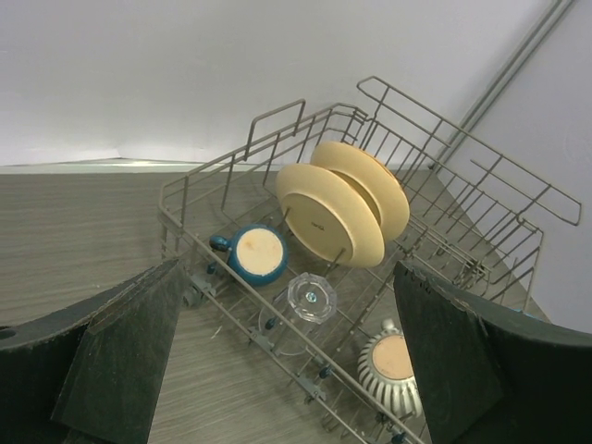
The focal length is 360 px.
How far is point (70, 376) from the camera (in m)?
0.073
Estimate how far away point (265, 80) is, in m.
0.649
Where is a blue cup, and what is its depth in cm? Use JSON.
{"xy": [257, 250], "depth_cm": 47.7}
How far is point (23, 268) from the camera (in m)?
0.481
